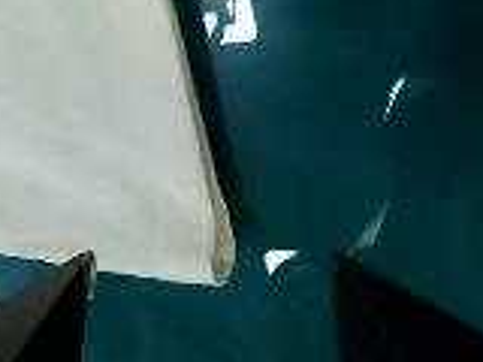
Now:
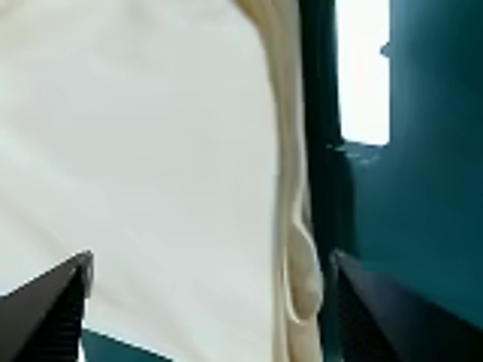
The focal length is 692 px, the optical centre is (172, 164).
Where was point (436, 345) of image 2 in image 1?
on the gripper
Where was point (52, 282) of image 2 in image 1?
on the gripper
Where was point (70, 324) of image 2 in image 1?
on the gripper
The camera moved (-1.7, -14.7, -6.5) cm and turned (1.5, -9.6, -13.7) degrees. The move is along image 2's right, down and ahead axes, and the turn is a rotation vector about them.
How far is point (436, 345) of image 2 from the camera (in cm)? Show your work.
Same point in image 1: it moves with the camera, so can't triangulate
Estimated depth: about 11.5 cm
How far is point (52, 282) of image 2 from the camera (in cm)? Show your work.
Same point in image 1: it moves with the camera, so can't triangulate
Estimated depth: about 14.6 cm
